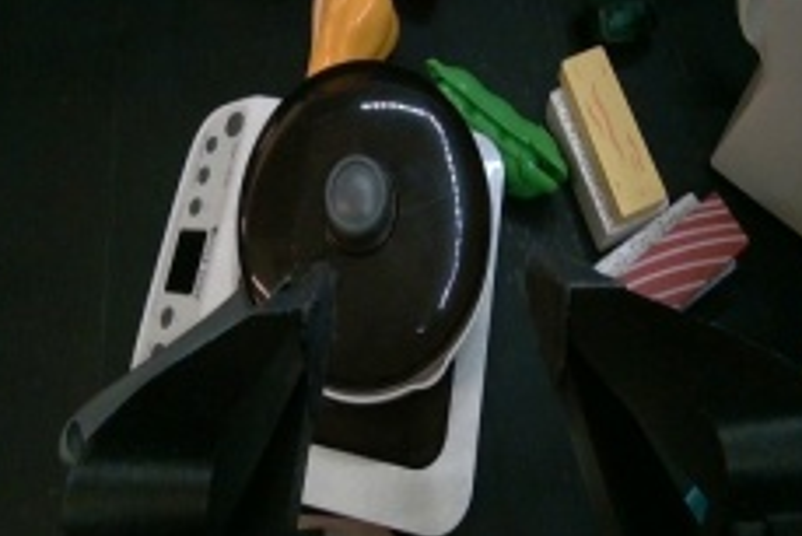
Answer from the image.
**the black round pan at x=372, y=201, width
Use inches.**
4.2 inches

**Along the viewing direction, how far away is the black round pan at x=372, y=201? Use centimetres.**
21.7 centimetres

